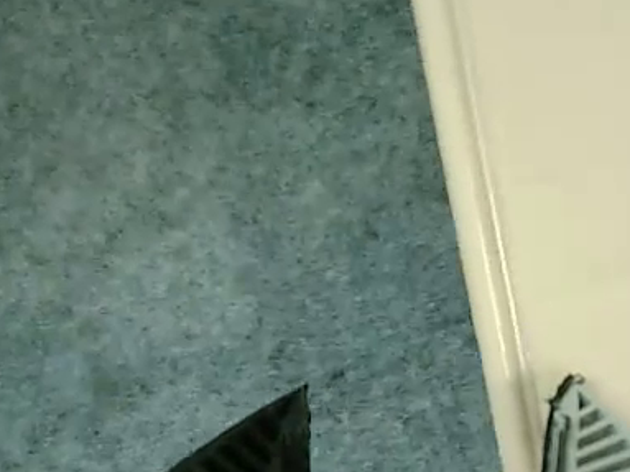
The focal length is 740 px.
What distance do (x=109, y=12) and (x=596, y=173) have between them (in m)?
0.106

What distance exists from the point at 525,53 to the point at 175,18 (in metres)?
0.077

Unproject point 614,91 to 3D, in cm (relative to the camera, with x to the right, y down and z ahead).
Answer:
(4.9, -2.3, 12.2)

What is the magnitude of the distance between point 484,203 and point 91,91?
0.091 m

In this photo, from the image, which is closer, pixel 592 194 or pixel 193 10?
pixel 592 194

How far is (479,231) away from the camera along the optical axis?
12.2cm

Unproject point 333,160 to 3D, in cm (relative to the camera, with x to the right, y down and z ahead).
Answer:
(0.4, -1.6, 16.1)

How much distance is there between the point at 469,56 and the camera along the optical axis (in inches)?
4.87

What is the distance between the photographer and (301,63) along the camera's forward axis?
16.0 centimetres

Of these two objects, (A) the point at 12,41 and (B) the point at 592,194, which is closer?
(B) the point at 592,194

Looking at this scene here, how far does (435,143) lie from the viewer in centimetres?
15.9

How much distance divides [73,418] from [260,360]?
0.048 m

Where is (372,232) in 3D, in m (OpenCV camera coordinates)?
(0.012, -0.001, 0.161)

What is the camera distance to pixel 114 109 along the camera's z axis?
167 mm

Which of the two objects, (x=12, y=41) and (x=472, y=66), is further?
(x=12, y=41)

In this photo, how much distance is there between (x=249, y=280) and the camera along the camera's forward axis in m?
0.166

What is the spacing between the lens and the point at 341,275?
163 mm

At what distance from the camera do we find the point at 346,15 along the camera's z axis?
0.158 m

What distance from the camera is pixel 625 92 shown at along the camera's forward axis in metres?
0.121

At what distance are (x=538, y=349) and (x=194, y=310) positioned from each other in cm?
7.8
